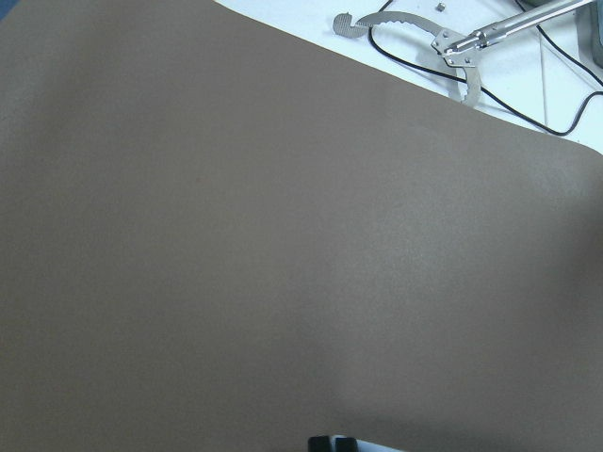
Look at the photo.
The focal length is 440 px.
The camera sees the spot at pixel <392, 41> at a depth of 450 mm.
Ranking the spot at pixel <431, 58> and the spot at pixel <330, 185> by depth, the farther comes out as the spot at pixel <431, 58>.
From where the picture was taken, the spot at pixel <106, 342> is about 162 mm away.
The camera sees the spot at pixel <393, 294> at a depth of 203 mm.
